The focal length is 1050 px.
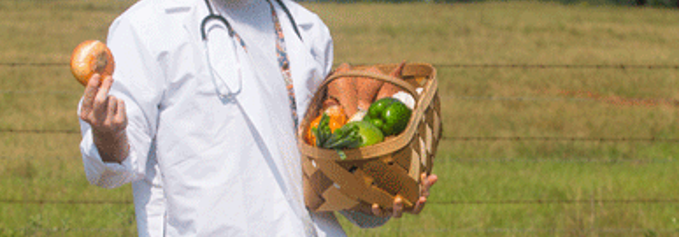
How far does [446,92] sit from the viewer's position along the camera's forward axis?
16.1 meters

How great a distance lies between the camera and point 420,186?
2.72 m

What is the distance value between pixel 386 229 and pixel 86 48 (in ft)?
15.0

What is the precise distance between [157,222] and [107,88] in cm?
46

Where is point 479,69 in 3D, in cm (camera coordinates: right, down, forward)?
(247, -86, 1840)

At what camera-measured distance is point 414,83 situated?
3.09m

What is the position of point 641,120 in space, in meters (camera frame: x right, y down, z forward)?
(3.98, 0.03, 13.72)

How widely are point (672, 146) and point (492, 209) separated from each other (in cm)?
405

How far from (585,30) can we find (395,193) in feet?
83.1

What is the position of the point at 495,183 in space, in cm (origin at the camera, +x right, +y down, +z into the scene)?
(149, 62, 1001)

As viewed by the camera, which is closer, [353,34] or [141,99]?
[141,99]

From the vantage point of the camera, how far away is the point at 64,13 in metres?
33.7

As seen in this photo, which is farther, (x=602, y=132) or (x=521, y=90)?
(x=521, y=90)

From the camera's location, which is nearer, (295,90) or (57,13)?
(295,90)

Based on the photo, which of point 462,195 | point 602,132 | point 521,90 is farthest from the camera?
point 521,90

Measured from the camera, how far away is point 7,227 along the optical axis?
21.1ft

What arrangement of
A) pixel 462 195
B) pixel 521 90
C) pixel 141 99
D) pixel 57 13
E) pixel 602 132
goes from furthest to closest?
pixel 57 13
pixel 521 90
pixel 602 132
pixel 462 195
pixel 141 99

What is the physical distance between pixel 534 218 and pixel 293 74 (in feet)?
20.8

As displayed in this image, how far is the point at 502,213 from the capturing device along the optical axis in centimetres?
911

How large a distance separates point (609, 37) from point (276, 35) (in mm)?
24295

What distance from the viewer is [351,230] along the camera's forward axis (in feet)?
23.1

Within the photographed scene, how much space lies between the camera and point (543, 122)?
13.8 m

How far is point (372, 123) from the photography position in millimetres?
2674
